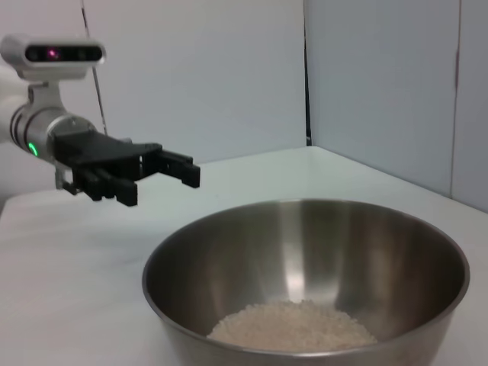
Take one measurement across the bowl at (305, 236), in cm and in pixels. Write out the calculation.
Physical size ≈ 20.6 cm
Opposite edges: (142, 282), (469, 282)
Size in the image = 469 - 142 = 327 px
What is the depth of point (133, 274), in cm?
51.0
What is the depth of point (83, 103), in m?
0.82
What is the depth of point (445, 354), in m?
0.36
